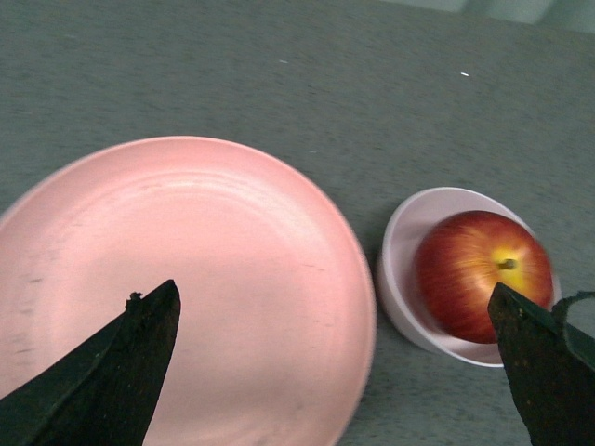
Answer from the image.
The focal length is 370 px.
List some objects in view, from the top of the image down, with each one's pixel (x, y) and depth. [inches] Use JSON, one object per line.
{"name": "red apple", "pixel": [458, 265], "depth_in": 8.3}
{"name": "white bowl", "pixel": [393, 292], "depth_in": 8.8}
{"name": "pink plate", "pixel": [274, 346], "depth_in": 9.0}

